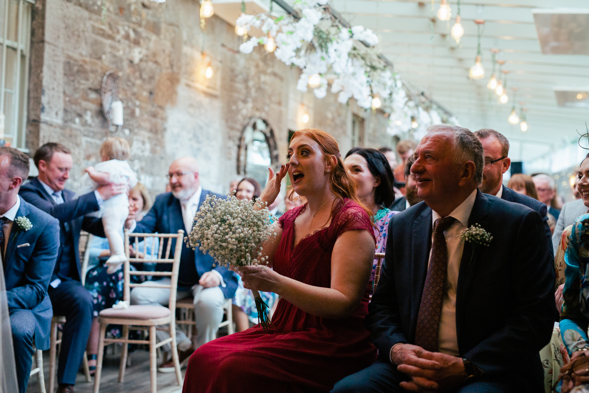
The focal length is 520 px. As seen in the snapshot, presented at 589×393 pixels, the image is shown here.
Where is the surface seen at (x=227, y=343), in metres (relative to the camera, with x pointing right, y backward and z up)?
(-0.30, -2.33, -0.66)

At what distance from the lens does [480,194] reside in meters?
2.23

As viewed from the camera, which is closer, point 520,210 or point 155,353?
point 520,210

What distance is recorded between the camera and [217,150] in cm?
835

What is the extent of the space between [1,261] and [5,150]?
0.78 metres

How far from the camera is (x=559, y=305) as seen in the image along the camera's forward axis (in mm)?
2502

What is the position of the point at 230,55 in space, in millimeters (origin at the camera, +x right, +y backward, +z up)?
(-1066, -8648, 2366)

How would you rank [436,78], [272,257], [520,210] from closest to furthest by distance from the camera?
[520,210]
[272,257]
[436,78]

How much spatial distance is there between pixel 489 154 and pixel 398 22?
7190 mm

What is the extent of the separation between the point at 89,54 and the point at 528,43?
8.16m

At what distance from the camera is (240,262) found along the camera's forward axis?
2.10m

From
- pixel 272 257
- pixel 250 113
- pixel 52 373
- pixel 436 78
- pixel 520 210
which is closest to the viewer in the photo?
pixel 520 210

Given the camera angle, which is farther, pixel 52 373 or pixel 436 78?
pixel 436 78

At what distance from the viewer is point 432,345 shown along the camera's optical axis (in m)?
2.09

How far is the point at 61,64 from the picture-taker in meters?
5.43

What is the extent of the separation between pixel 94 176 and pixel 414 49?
901 centimetres

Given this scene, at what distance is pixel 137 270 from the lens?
5227 millimetres

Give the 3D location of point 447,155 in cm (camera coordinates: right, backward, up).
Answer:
(64, -216, 17)

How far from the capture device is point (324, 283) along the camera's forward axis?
234 centimetres

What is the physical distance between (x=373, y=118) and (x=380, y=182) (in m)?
12.2

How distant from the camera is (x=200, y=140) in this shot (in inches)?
311

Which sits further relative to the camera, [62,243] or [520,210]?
[62,243]

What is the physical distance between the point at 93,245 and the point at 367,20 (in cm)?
679
